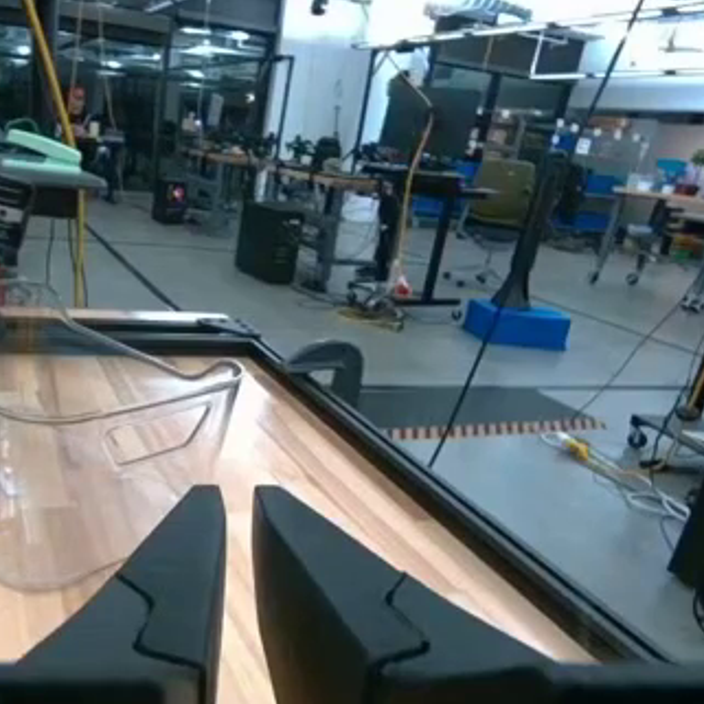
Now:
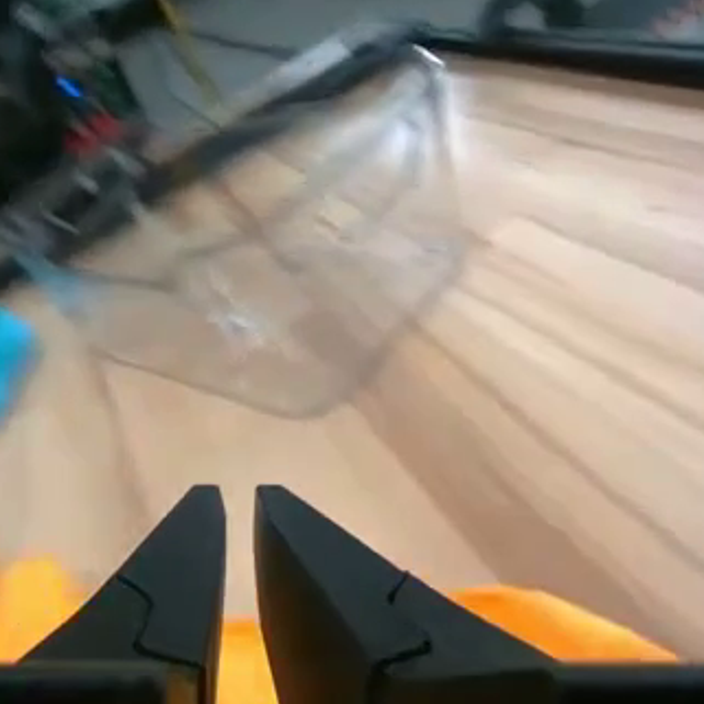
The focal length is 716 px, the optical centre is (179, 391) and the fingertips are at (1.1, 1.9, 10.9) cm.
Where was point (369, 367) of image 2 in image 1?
[90, 573]
